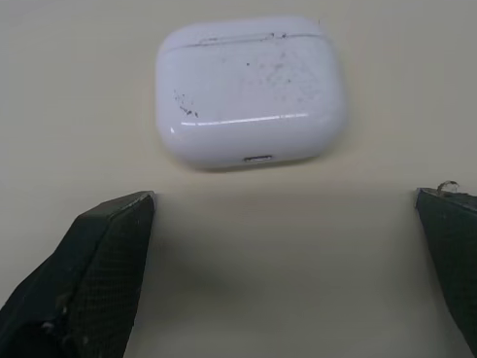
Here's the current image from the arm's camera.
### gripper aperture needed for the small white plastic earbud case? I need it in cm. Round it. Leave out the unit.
5

